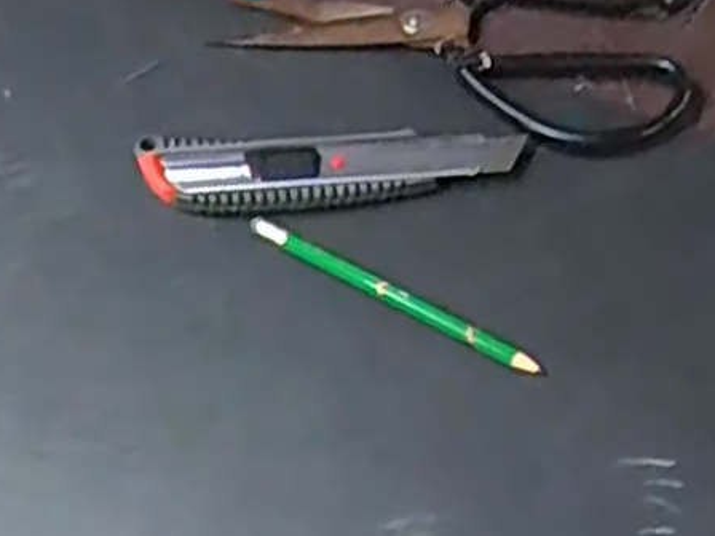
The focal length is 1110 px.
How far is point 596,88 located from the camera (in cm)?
50.7

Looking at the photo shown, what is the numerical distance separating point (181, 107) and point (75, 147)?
0.168ft

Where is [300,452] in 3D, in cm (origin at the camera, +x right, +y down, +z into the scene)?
(-2.2, 7.3, 43.9)

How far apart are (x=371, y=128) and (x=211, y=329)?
0.114 meters

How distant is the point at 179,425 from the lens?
451 mm

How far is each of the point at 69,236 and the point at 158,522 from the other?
0.454 ft

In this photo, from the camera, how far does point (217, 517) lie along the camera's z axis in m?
0.430

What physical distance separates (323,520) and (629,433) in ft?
0.411

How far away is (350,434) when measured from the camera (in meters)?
0.440

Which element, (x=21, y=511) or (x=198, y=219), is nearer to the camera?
(x=21, y=511)

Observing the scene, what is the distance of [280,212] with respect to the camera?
1.590 feet

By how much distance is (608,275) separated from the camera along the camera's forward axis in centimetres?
46.5

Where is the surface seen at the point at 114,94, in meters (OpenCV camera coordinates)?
(-0.113, -0.080, 0.529)

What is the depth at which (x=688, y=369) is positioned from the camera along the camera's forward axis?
444mm

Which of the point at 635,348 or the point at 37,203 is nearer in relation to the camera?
the point at 635,348

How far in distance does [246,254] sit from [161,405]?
0.243 feet

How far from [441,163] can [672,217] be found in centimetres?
10.3

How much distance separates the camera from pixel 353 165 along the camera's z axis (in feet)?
1.594

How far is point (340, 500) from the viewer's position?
428mm

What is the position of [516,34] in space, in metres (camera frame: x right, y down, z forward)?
(0.076, -0.111, 0.531)
